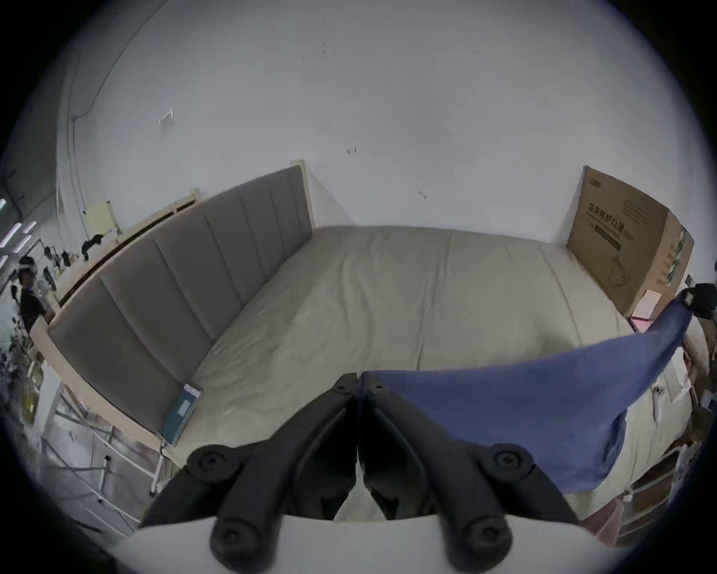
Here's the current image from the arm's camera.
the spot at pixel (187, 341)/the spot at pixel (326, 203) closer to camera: The spot at pixel (187, 341)
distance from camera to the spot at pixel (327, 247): 91 centimeters
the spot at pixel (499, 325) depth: 48 centimeters
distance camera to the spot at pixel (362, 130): 81 centimeters
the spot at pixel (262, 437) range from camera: 32 centimeters
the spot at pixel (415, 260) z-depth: 77 centimeters
